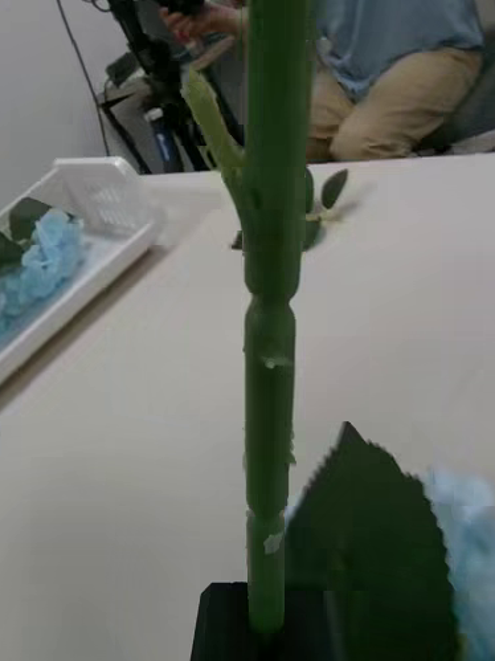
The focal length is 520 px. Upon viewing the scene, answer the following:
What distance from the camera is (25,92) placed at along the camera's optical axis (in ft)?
6.797

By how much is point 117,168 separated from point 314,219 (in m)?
0.277

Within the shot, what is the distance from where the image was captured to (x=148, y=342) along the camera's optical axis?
0.544 metres

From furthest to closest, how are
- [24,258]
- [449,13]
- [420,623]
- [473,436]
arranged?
1. [449,13]
2. [24,258]
3. [473,436]
4. [420,623]

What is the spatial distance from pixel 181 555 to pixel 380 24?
130.3cm

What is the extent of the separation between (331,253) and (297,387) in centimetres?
16.1

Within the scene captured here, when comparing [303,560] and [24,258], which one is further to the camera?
[24,258]

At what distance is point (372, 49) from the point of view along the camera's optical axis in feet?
4.198

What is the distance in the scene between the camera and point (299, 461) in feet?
1.117

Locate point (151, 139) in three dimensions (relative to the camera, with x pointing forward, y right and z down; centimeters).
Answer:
(238.7, -43.7, -86.9)

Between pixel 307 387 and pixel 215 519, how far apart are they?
0.115 meters

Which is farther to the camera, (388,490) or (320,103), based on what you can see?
(320,103)

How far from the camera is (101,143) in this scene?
2.329 meters

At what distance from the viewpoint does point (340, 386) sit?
0.370 m

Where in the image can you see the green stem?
(273, 309)

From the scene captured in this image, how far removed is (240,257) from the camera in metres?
0.576

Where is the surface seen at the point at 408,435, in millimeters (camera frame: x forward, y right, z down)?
(315, 98, 64)

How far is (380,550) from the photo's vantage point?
0.566ft
